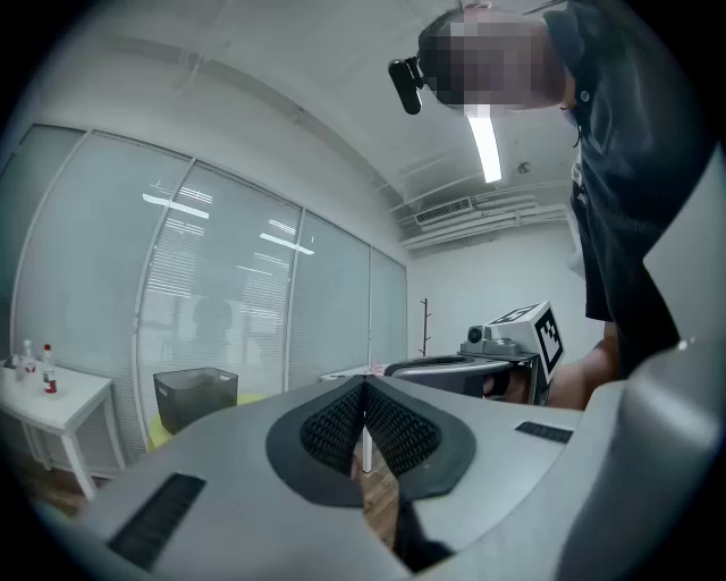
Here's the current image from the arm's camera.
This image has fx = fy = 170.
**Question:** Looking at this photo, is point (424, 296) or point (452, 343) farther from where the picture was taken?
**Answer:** Point (424, 296).

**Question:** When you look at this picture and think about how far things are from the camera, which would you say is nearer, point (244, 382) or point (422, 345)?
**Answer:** Point (244, 382).

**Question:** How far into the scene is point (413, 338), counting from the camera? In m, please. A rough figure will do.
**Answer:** 2.7 metres.

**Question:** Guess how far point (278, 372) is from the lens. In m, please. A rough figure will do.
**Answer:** 1.2 metres.

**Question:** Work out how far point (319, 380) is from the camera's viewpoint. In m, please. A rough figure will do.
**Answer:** 1.5 metres.

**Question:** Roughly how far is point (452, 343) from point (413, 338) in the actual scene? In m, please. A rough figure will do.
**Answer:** 0.6 metres.

